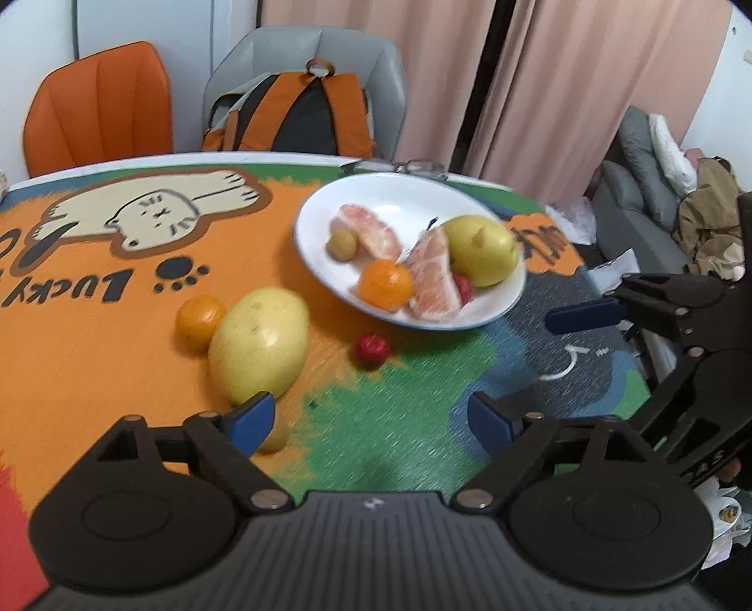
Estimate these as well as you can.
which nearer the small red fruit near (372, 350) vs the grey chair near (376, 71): the small red fruit
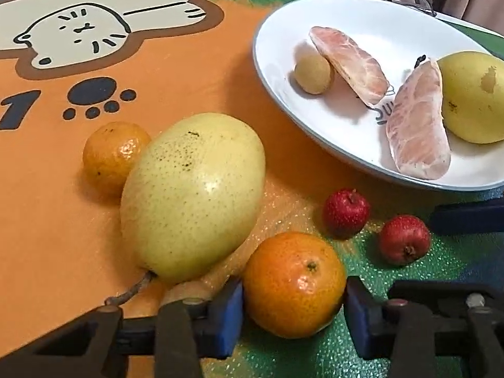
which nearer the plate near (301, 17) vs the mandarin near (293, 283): the mandarin
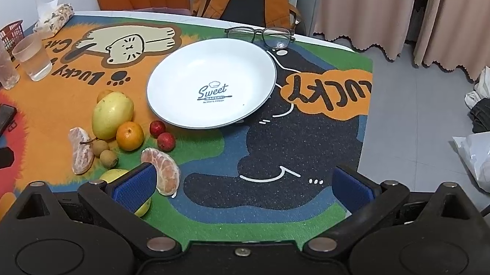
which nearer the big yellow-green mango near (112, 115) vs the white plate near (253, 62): the big yellow-green mango
